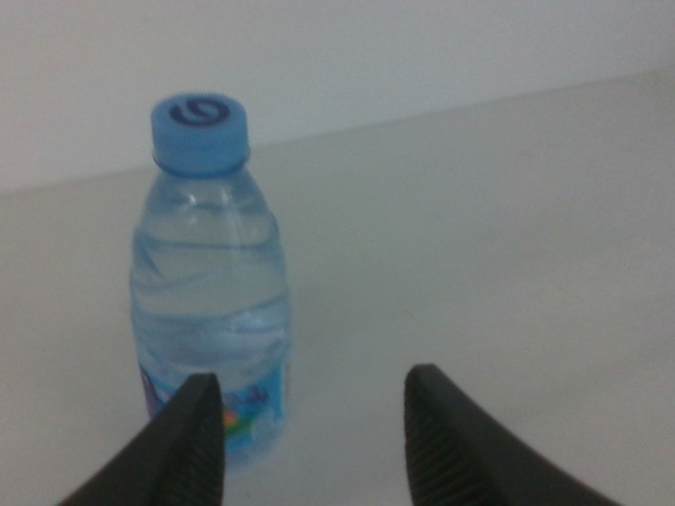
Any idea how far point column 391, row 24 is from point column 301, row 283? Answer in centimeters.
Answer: 25 centimeters
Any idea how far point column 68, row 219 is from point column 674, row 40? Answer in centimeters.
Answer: 64 centimeters
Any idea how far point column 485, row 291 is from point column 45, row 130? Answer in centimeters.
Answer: 32 centimeters
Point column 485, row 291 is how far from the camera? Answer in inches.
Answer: 16 inches
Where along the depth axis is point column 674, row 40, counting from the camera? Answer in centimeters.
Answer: 70 centimeters
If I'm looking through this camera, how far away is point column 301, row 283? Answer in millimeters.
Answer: 389 millimeters
